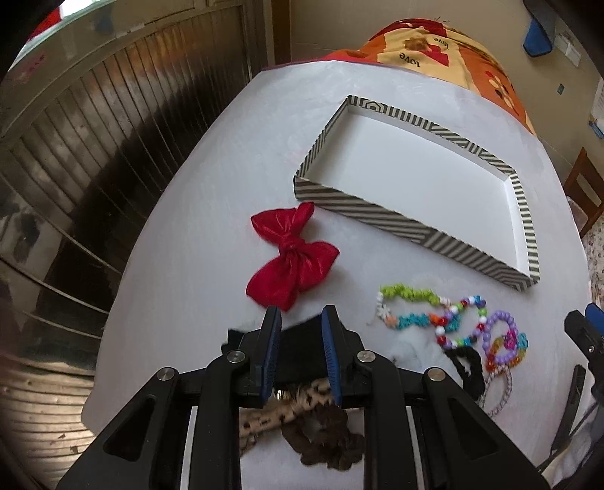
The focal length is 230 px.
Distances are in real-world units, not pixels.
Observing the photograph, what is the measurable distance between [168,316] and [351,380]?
0.649ft

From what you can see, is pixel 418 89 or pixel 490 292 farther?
pixel 418 89

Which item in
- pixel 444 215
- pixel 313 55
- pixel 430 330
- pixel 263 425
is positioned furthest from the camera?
pixel 313 55

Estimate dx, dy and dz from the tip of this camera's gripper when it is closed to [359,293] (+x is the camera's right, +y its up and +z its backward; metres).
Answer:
(0.053, -0.003, -0.079)

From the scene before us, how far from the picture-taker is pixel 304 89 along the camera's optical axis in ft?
1.194

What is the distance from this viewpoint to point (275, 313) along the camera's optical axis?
10.5 centimetres

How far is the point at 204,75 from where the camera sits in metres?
0.373

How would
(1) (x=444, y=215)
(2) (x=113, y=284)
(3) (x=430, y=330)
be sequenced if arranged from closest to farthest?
1. (3) (x=430, y=330)
2. (1) (x=444, y=215)
3. (2) (x=113, y=284)

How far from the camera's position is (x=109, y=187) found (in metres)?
0.266

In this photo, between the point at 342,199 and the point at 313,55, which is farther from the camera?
the point at 313,55

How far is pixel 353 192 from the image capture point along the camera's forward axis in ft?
0.854

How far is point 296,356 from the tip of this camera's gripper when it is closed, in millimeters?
39

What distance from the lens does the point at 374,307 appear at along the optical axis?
0.667ft

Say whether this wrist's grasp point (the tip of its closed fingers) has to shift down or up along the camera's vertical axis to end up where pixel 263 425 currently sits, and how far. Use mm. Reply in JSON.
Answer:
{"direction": "down", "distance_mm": 95}

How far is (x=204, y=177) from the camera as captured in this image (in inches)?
10.75

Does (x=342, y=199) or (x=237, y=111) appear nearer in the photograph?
(x=342, y=199)

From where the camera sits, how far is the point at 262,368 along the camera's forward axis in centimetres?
7.3

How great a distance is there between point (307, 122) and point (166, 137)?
27.5cm

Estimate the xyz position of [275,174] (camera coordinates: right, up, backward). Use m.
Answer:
(-0.033, 0.096, -0.273)

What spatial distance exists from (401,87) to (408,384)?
19.14 inches

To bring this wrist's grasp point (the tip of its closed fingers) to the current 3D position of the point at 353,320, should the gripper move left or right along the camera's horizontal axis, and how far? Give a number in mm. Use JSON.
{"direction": "right", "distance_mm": 46}

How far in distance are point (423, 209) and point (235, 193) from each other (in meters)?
0.228

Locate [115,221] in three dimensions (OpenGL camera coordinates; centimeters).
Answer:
(-31.8, 5.3, -30.0)

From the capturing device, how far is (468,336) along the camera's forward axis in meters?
0.183

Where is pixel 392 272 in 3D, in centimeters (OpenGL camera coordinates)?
(9.0, -2.0, -21.8)

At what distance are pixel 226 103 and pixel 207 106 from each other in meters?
0.080

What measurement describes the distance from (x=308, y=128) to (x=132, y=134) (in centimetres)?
29.7
